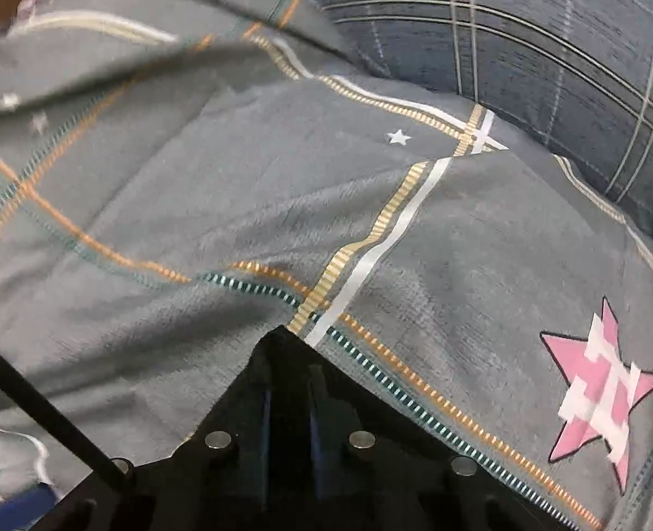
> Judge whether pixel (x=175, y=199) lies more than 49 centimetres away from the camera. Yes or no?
no
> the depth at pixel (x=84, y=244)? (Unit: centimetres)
18.0 centimetres
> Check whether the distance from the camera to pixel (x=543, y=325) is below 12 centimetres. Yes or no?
no
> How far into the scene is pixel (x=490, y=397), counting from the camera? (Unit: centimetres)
14.3 centimetres
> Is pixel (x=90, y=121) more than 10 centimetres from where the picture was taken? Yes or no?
yes
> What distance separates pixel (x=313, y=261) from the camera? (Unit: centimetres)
17.8 centimetres
